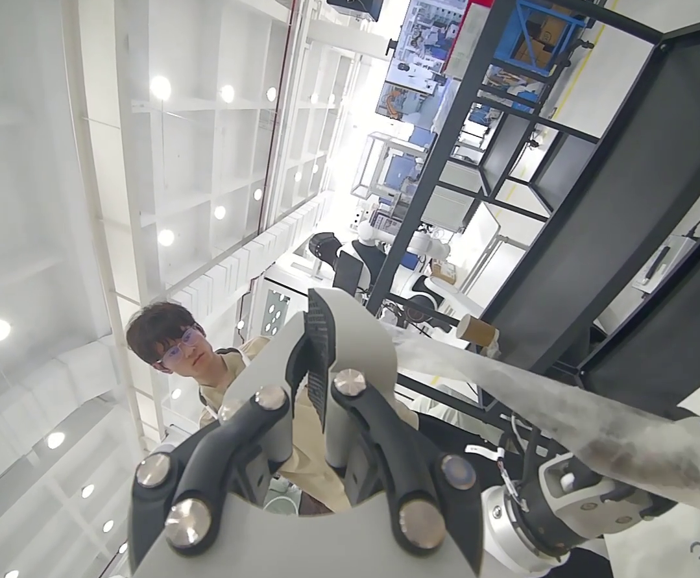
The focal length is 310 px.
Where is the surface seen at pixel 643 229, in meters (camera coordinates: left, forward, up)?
(-0.442, 0.499, 0.088)

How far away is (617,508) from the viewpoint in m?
0.23

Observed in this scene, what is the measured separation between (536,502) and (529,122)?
4.763ft

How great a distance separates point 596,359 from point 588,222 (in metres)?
0.49

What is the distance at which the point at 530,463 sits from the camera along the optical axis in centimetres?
28.0

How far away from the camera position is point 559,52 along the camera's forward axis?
2.93 m

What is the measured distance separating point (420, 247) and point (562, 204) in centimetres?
87.7

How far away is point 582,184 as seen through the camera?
74.0cm

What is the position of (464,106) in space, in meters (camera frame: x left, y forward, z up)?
(-0.159, 0.463, 0.255)

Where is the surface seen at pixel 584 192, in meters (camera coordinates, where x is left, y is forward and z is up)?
(-0.519, 0.740, 0.208)

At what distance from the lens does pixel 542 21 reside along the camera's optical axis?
288.6 centimetres

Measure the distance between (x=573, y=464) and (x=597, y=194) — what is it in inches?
25.00

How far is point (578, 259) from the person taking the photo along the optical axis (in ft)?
2.11

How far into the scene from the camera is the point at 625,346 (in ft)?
2.95

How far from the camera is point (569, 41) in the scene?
2875mm

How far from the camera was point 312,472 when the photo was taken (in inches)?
29.73
